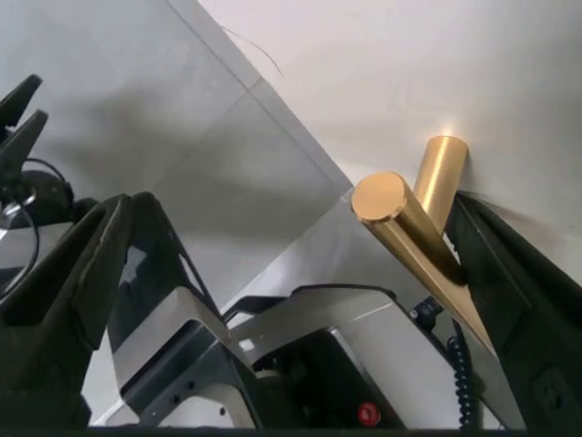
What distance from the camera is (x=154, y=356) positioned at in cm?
50.3

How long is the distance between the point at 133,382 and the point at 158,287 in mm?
134

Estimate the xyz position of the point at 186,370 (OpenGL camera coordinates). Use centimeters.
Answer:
(-13.8, -20.0, -51.0)

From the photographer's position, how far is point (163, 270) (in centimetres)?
58.6

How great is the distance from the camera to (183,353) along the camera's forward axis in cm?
50.3

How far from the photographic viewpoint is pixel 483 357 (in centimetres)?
63.9

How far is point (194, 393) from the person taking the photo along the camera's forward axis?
49.3cm

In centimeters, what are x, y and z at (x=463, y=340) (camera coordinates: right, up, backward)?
(27.3, -19.4, -65.3)

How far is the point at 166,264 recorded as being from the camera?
589 mm

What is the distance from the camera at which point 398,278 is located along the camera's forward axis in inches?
33.87

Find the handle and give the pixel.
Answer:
(405,225)

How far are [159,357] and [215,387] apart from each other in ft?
0.28

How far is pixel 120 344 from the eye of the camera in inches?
21.23
